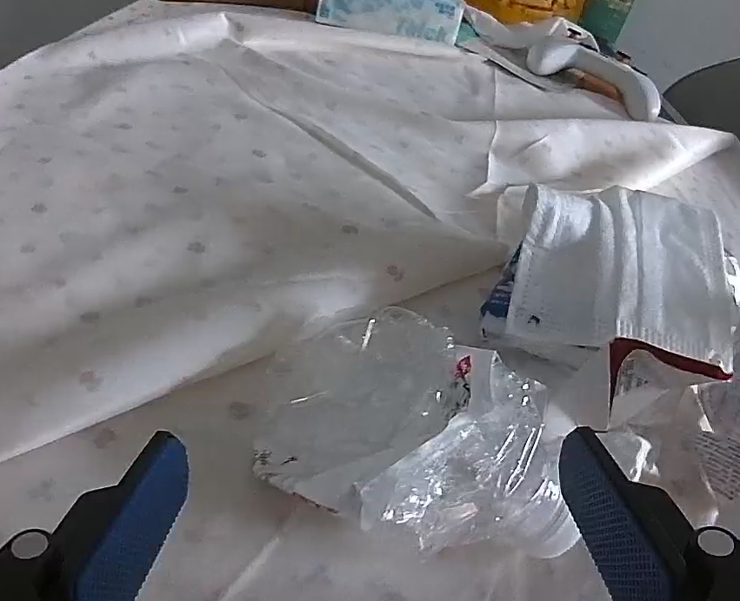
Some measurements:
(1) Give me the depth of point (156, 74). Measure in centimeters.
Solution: about 33.4cm
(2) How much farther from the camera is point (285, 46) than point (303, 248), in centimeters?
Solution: about 16.9cm
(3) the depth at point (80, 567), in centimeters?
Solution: about 6.5cm
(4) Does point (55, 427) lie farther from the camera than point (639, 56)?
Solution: no
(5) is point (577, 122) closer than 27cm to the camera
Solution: no
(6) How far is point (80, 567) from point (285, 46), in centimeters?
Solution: about 42.2cm
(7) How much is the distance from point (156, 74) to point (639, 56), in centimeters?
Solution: about 93.5cm
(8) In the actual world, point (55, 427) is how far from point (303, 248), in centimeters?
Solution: about 12.9cm
